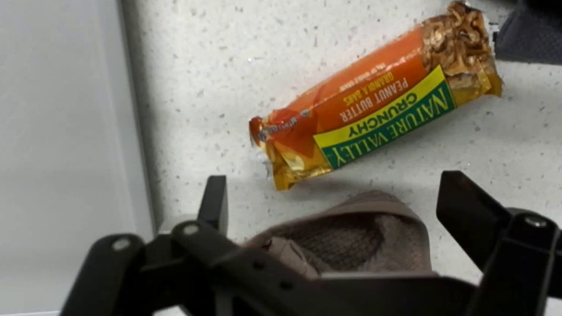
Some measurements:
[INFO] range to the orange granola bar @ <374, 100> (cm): 18.6
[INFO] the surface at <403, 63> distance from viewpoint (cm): 18.3
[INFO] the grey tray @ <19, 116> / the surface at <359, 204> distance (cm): 18.2
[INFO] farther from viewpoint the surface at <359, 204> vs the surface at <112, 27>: surface at <359, 204>
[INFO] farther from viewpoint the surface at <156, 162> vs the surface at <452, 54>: surface at <156, 162>
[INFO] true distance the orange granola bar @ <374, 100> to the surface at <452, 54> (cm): 4.0
